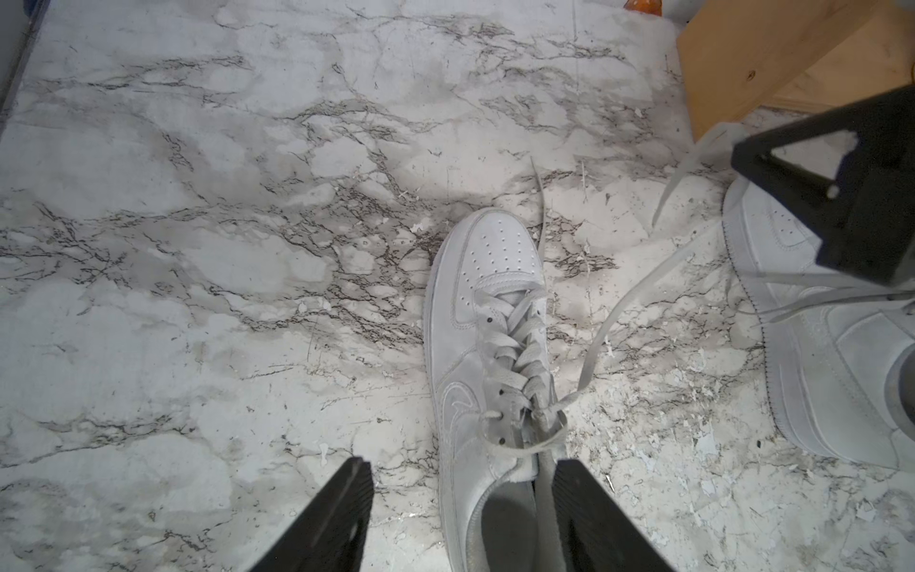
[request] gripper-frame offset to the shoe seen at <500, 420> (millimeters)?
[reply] 24 right, 69 down, 82 forward
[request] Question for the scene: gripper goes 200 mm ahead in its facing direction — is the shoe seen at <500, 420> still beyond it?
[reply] No.
